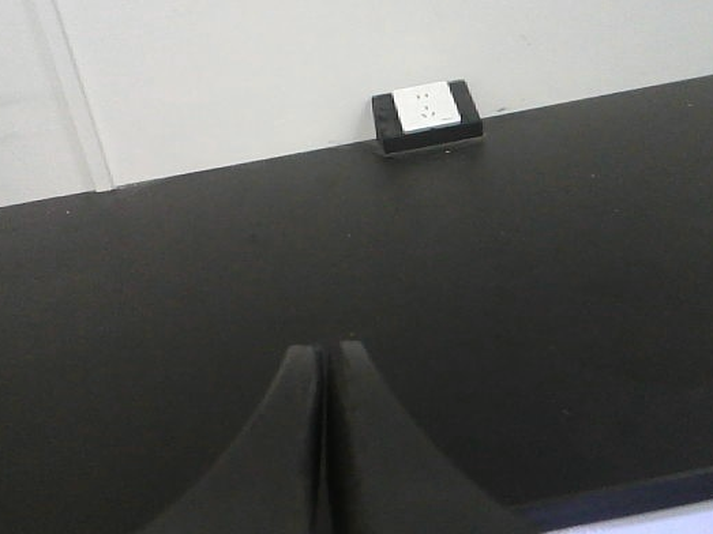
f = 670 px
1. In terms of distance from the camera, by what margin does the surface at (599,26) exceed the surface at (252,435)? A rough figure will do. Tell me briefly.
Close to 37 inches.
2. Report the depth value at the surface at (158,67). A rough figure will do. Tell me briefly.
Roughly 38 inches from the viewpoint.
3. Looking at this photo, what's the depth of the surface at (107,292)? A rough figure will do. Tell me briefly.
27 inches.
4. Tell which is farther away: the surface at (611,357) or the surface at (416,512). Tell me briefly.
The surface at (611,357).
